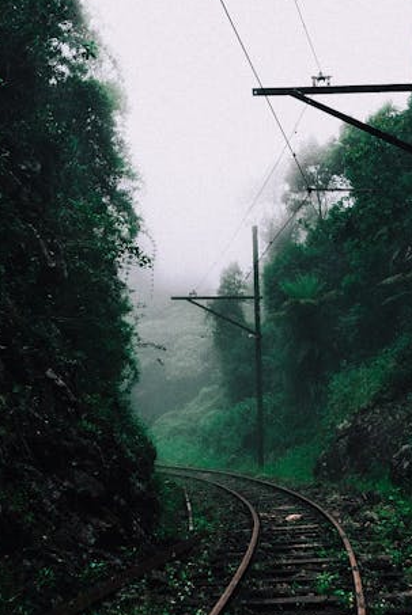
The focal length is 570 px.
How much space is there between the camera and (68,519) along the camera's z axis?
7.35 meters

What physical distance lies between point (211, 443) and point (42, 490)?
25.3 m

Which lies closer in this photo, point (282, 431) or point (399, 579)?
point (399, 579)

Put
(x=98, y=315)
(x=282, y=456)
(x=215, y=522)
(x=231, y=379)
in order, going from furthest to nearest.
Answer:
(x=231, y=379), (x=282, y=456), (x=98, y=315), (x=215, y=522)

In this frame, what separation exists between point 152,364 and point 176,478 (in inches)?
1715

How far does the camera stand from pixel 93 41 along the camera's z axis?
16.3 m

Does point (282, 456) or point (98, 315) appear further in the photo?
point (282, 456)

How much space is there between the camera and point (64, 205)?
15.0 metres

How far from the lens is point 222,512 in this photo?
12.5 meters

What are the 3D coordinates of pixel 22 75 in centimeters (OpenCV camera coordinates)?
(-440, -556, 1469)

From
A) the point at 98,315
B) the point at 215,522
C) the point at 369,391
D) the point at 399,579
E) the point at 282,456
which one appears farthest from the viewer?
the point at 282,456

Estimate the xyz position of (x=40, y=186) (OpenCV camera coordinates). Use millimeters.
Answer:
(-3903, -2819, 14146)

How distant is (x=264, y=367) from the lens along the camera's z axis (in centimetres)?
3062

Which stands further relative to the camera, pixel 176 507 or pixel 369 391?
pixel 369 391

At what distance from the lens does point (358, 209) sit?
19.8 m

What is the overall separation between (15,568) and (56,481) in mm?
1880

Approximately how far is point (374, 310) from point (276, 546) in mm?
14736

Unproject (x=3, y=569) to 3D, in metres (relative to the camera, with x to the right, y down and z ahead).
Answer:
(-1.99, 2.59, 5.55)

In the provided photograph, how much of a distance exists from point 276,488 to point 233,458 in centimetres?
1285

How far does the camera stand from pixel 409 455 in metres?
12.7

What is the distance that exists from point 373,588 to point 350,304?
59.3 feet

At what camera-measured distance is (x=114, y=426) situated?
37.0 ft

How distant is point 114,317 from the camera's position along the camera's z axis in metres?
15.8
